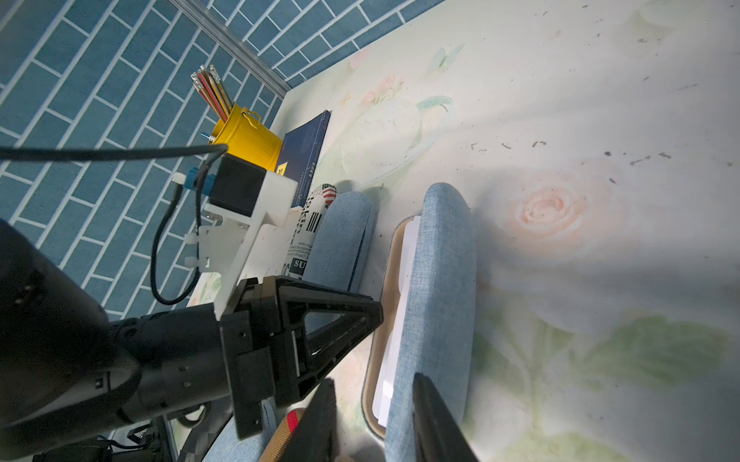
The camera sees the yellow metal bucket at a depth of 0.502 meters.
